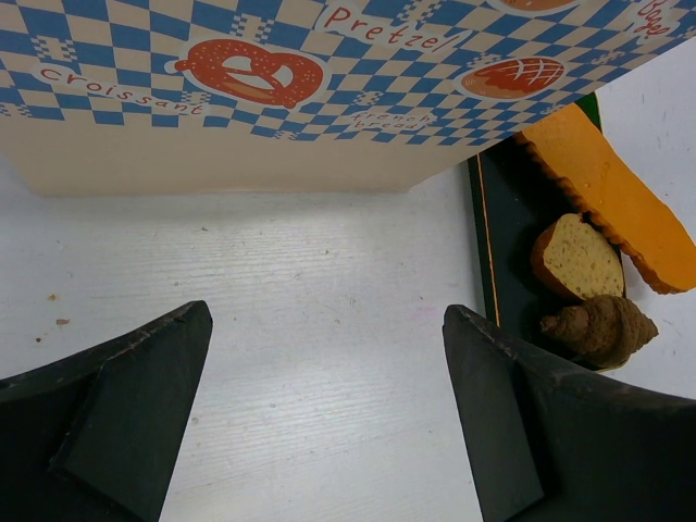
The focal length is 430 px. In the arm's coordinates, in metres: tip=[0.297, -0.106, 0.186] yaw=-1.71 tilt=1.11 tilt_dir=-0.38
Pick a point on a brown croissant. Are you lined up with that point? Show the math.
Brown croissant: pixel (605, 328)
Going straight down, the gripper lands at: (230, 325)
Offset right in the image ≈ 0.324 m
Offset up in the image ≈ -0.001 m
Image right, in the arm's axes = (cos(yaw), sin(yaw)) = (cos(-1.71), sin(-1.71)) = (-0.139, -0.990)
Image up, in the arm's axes = (-sin(yaw), cos(yaw)) = (0.990, -0.139)
Move = offset right · image right + offset up · image up = 0.324 · (-0.139, -0.990) + (-0.001) · (0.990, -0.139) = (-0.046, -0.321) m
New position = tip + move = (0.297, -0.106) + (-0.046, -0.321) = (0.251, -0.427) m
Distance to move = √((-0.046)² + (-0.321)²) = 0.324 m
Lined up (within 0.02 m)? 0.324 ≥ 0.02, so no
